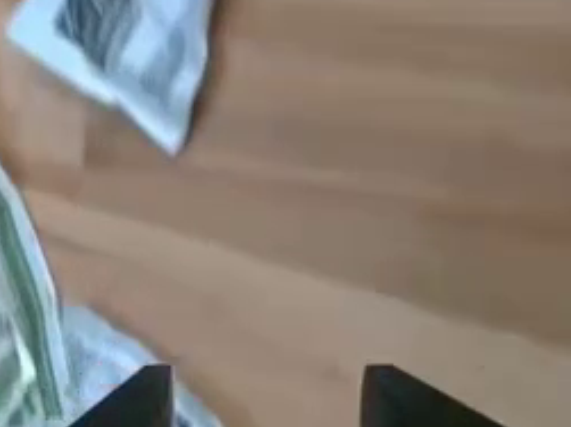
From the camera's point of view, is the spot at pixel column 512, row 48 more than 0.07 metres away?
yes

